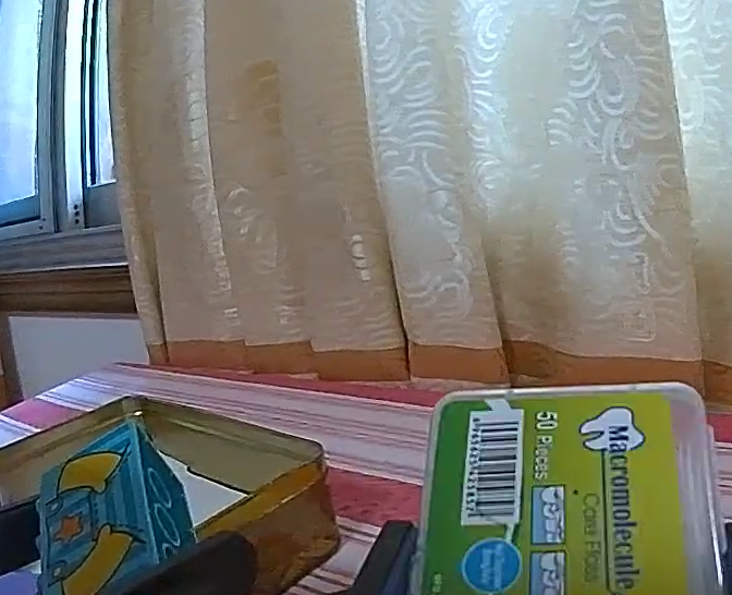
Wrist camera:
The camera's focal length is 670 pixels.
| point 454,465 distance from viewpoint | 0.11 meters |
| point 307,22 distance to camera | 0.54 meters |
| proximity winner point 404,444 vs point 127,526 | point 127,526 |
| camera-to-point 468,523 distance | 0.11 meters |
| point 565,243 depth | 0.48 meters |
